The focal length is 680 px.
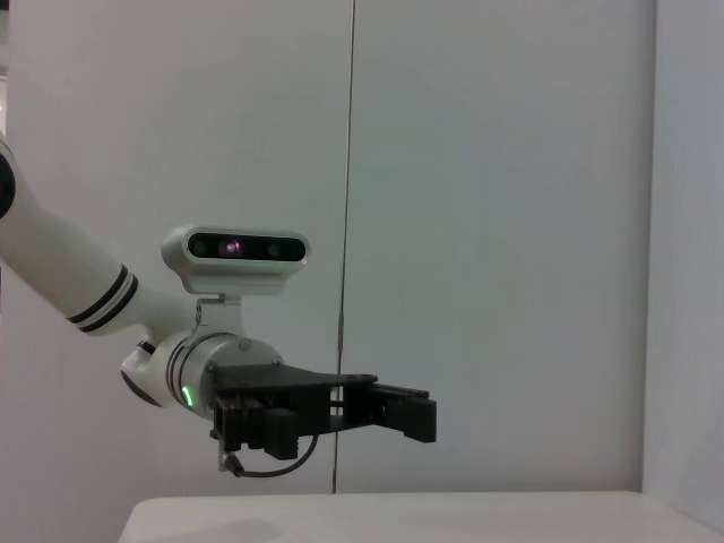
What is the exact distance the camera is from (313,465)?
745 millimetres

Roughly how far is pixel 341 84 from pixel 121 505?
1.628 feet

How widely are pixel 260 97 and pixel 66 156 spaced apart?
20.4 cm

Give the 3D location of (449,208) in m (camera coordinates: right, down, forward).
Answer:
(0.089, -0.072, 0.764)

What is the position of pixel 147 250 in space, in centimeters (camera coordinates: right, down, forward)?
(-22.9, -2.3, 70.9)

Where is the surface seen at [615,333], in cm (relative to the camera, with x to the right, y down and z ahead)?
(28.4, 6.9, 79.6)

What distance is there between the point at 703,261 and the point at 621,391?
0.185 m

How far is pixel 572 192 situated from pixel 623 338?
0.586ft

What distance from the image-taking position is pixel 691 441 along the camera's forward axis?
707 millimetres

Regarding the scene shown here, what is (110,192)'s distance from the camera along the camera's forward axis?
0.700 metres

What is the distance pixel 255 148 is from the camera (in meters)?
0.725

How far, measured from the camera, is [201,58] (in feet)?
2.344

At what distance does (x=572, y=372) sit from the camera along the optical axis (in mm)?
791

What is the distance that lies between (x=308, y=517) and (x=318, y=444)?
97 millimetres

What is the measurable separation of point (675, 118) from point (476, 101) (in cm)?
21.5

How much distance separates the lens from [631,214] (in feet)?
2.612

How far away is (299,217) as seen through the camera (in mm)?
736

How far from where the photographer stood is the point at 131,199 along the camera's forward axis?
27.70 inches
